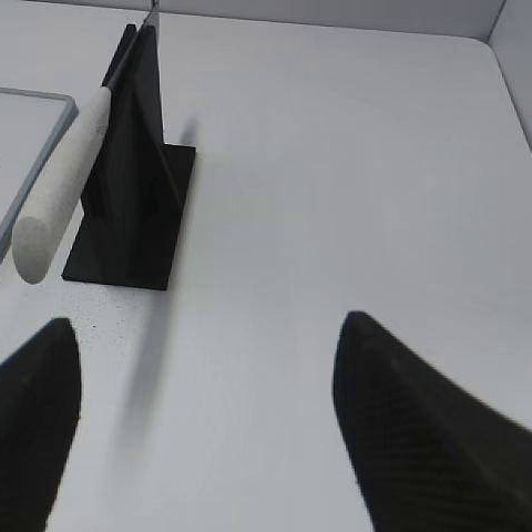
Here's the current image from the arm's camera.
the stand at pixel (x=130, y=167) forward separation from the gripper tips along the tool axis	26.5 cm.
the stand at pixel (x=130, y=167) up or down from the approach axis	Down.
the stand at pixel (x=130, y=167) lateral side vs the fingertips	Left.
